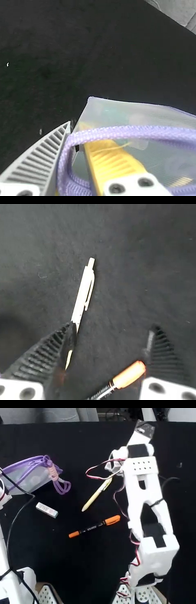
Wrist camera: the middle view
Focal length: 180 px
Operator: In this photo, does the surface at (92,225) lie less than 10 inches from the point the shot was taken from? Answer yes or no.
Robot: Yes.
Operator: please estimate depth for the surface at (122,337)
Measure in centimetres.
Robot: Approximately 22.2 centimetres.
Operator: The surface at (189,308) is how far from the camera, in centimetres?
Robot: Approximately 20.0 centimetres.
